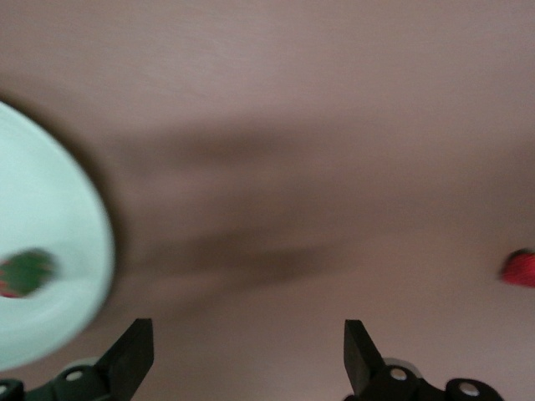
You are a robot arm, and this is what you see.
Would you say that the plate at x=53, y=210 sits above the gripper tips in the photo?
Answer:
yes
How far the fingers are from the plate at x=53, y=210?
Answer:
about 0.160 meters
